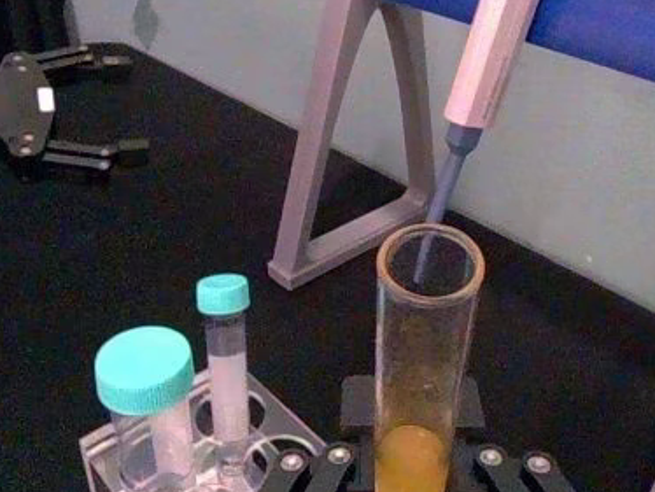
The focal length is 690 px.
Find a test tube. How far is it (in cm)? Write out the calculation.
Position in the image: (219, 293)
Edges: (223, 274), (223, 475)
Size in the image = 475 − 274 = 201 px
True size ≈ 8.4 cm
Depth = focal length × true size ÷ size in the image = 690 × 8.4 ÷ 201 = 28.8 cm
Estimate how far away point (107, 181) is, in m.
0.405
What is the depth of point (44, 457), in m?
0.352
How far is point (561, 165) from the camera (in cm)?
50.5
